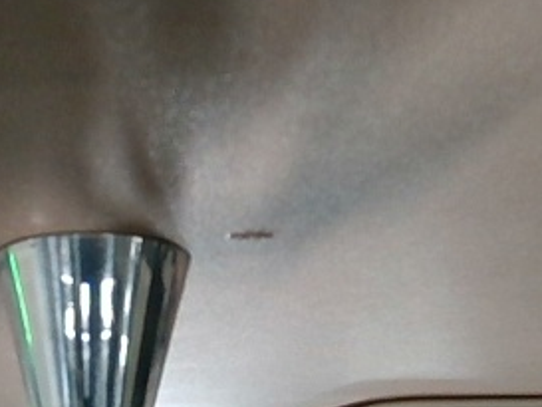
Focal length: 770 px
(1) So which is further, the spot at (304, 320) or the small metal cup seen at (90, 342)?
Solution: the spot at (304, 320)
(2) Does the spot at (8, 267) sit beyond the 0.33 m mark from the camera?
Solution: no
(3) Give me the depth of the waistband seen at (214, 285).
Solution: waistband not visible
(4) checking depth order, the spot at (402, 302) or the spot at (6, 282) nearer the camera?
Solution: the spot at (6, 282)
